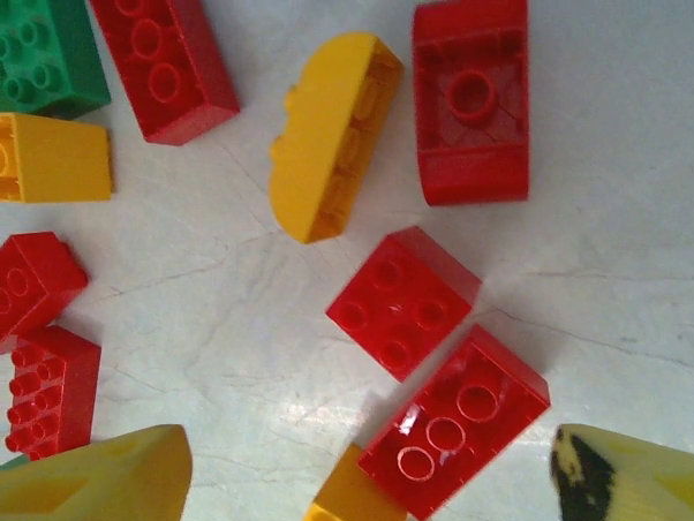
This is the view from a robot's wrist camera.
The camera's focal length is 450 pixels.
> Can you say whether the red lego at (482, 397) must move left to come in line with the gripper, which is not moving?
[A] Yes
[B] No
[A]
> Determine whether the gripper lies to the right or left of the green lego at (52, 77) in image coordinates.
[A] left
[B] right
[B]
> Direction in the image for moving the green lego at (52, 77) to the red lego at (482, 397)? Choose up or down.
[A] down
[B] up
[A]
